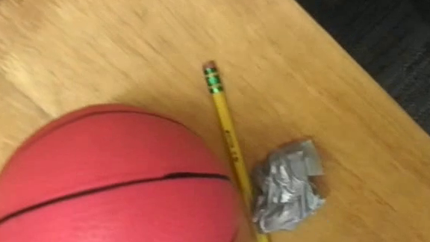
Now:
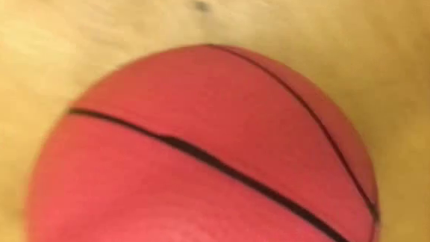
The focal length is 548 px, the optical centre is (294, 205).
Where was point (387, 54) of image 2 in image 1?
[134, 62]
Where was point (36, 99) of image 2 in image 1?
out of view
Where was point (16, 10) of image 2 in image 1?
out of view
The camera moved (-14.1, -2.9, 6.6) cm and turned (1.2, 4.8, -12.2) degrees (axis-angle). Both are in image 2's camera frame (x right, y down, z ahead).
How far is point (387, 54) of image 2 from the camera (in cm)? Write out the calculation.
Match in image 1: (134, 62)
Lens distortion: small
With the camera's turn undone = (134, 62) rotated by (-1.2, -4.8, 12.2) degrees = (118, 35)
Disparity in x = 118 - 387 = -269 px
Pixels from centre = 118 - 294 = -176 px
Depth = (focal length * move right - pixels from centre * move ahead) / disparity = (548 * (-14.1) - (-176) * 6.6) / (-269) = (-7726.8 - (-1161.6)) / (-269) = -6565.2 / (-269) = 24.4 cm
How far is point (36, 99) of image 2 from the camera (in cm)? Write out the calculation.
Match in image 1: out of view, so can't triangulate
Depth ≈ 23.2 cm
